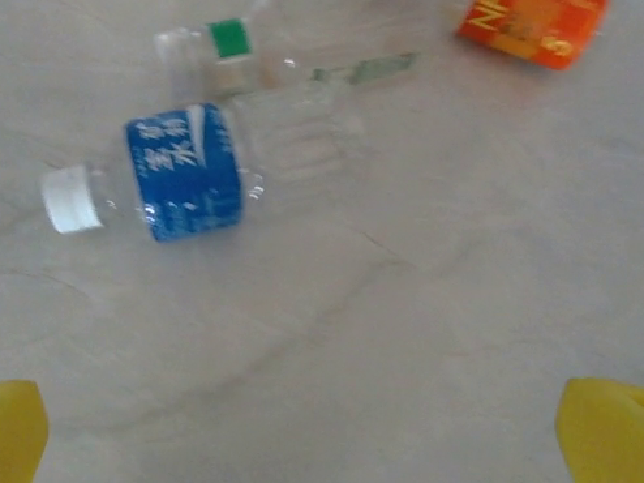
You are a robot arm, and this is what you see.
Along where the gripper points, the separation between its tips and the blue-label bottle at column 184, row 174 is fifteen centimetres.
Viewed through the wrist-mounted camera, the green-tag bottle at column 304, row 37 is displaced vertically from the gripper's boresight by four centimetres up.
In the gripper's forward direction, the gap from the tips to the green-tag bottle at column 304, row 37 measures twenty-three centimetres.
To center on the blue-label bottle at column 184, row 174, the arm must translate left.
